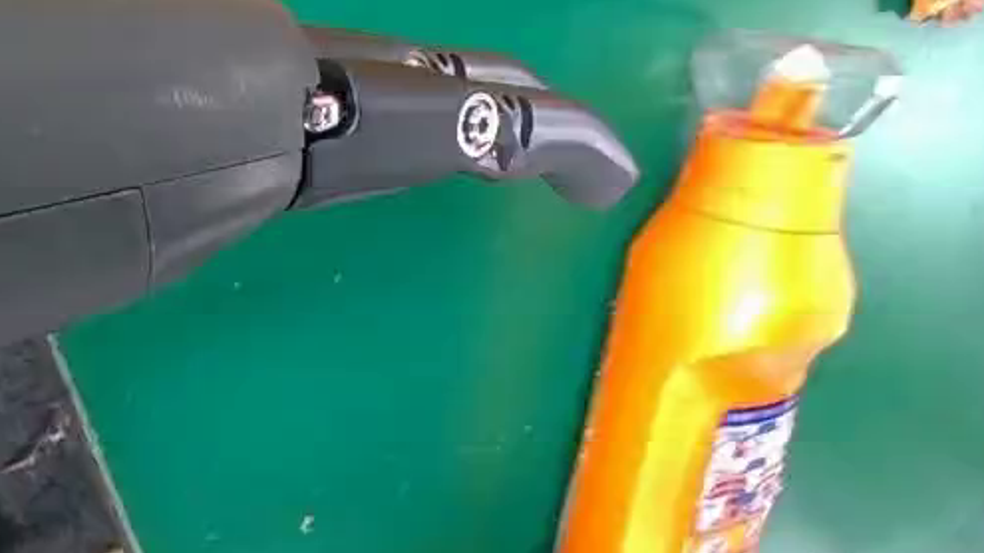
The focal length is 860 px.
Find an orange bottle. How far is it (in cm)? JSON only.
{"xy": [736, 297], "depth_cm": 27.4}
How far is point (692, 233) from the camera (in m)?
0.280
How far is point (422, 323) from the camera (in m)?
0.275
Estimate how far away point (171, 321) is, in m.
0.228
